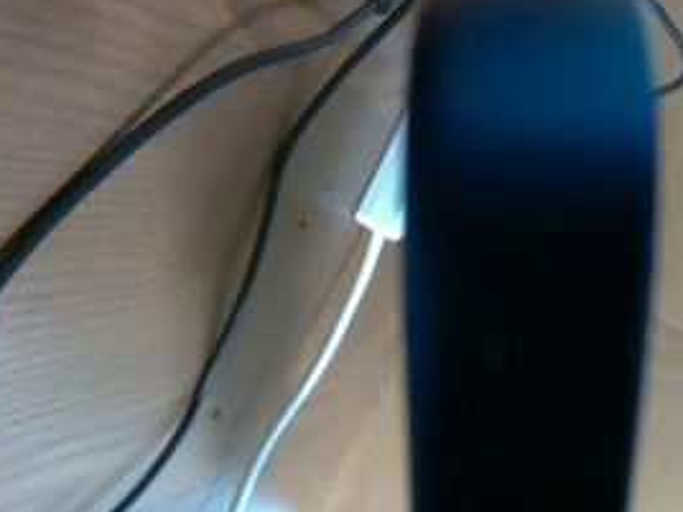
What is the direct line distance between the phone @ column 533, row 301 and the spot at column 215, row 406? A rough figure will do.
=> 42 cm
How far away does the phone @ column 533, row 301 sit from the point where this was shot? A rough figure will do.
=> 5 cm
Please report how much more distance separates the camera from the spot at column 378, row 373 than from the spot at column 215, row 406. A rough figure will do.
=> 42 cm
How big is the depth gap between the spot at column 401, row 495 and the spot at column 177, row 301? A rough figure will do.
=> 62 cm
Could you estimate how far the spot at column 398, row 271 is from the camera? A rough figure will do.
=> 70 cm
Estimate depth: the spot at column 75, row 289. A rough figure will do.
=> 27 cm
At what distance from the camera does the spot at column 335, row 492 appear? A rough figure will do.
=> 98 cm
The spot at column 75, row 289 from the spot at column 177, row 301, distance? A rough figure will do.
=> 7 cm
